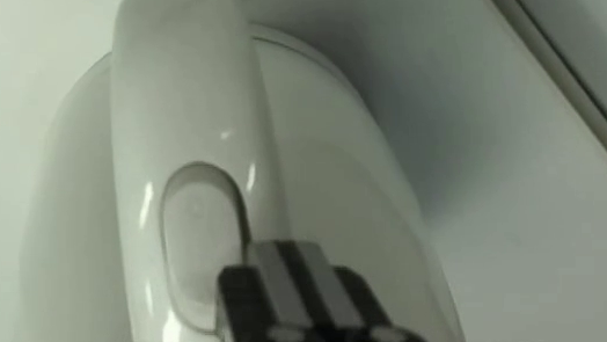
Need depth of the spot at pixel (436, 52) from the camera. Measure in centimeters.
39.3 centimeters

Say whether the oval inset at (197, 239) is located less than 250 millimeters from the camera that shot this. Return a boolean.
True

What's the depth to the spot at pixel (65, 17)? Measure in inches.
14.5 inches

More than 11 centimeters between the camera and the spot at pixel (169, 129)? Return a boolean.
True

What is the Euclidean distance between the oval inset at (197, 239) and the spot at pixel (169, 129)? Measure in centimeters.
2.5 centimeters

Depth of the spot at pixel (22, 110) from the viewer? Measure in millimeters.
381 millimeters

